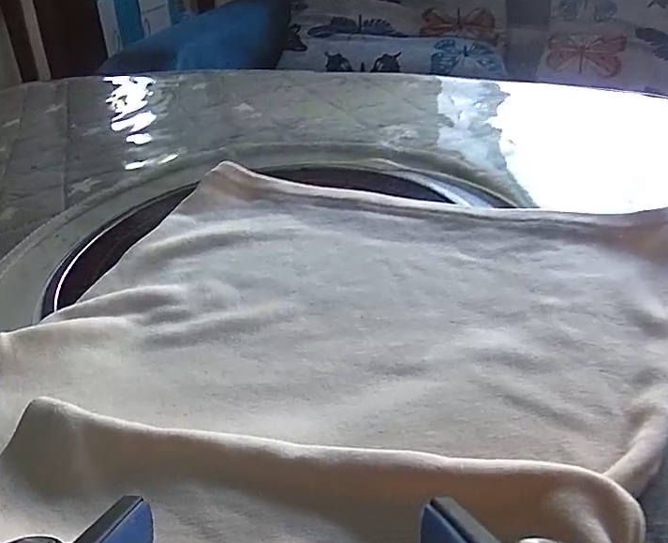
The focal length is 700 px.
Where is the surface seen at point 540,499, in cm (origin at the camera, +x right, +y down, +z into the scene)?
(5.9, 6.2, 18.2)

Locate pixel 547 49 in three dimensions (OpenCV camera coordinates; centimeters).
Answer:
(56.3, -58.9, 171.5)

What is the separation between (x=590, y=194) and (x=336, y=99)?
0.268m

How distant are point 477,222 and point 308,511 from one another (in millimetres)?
219

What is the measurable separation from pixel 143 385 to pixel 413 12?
1722 mm

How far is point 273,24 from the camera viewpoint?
1898 millimetres

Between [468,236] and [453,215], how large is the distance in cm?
2.3

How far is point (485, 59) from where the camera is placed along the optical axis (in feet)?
5.655

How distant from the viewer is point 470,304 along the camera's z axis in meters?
0.308

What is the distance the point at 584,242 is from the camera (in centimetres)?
34.0

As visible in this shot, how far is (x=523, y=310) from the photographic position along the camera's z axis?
0.297 metres

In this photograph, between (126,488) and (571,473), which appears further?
(126,488)

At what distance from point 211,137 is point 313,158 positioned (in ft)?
0.336

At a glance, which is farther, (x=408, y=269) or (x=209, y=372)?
(x=408, y=269)

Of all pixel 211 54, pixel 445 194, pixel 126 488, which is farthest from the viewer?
pixel 211 54

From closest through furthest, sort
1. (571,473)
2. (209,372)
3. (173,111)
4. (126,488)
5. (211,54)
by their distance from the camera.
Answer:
(571,473) < (126,488) < (209,372) < (173,111) < (211,54)

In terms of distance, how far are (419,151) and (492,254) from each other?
0.156m

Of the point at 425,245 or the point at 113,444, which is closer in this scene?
the point at 113,444

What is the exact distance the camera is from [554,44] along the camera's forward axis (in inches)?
67.20

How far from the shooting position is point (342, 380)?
274mm

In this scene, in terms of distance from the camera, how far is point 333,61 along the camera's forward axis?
1763 millimetres

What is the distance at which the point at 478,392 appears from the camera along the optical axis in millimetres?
254

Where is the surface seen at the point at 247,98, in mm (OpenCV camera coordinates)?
(-78, -162, 635)
